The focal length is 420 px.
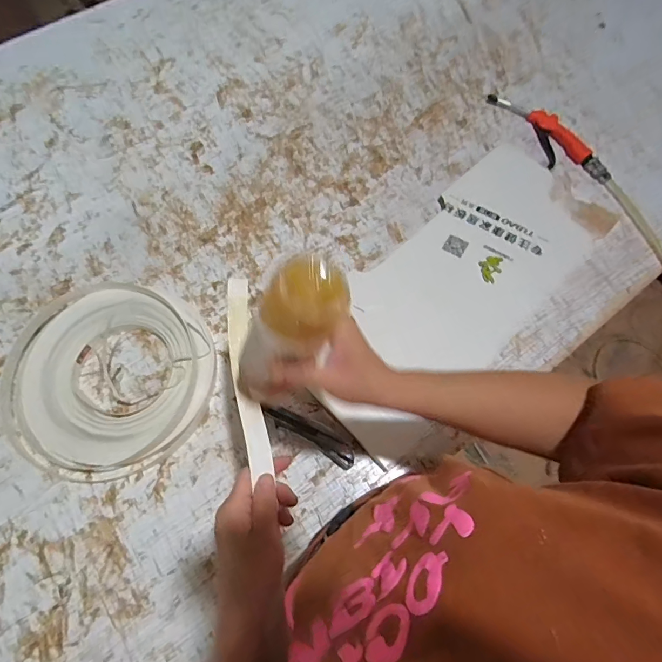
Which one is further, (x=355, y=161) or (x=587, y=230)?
(x=355, y=161)

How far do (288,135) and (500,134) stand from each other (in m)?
0.402

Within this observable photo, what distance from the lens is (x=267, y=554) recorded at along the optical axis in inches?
13.22

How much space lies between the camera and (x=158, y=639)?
0.502 m

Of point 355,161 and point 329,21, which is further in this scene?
point 329,21

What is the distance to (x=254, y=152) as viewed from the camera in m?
0.780

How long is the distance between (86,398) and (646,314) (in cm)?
151.0

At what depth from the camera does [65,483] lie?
1.817 feet

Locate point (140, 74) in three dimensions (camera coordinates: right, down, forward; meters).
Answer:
(-0.385, -0.517, 0.845)

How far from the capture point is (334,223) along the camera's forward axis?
0.729 metres

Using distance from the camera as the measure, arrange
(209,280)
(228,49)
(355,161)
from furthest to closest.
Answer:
(228,49), (355,161), (209,280)

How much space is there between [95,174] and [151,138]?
12.2 centimetres

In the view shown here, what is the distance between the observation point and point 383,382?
376 millimetres

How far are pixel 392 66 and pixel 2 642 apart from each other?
1111 mm

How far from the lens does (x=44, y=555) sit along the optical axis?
523mm

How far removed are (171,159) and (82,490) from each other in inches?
22.40

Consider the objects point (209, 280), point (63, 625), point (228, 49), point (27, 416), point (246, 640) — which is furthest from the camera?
point (228, 49)

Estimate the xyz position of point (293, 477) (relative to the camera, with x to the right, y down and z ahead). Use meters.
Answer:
(-0.051, 0.200, 0.572)

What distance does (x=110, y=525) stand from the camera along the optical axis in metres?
0.541

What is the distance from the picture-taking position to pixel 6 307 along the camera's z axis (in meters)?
0.646

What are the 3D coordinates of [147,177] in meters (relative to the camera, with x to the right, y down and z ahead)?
(-0.331, -0.276, 0.753)

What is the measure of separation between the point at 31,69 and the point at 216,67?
0.367 meters

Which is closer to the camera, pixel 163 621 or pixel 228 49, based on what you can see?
pixel 163 621
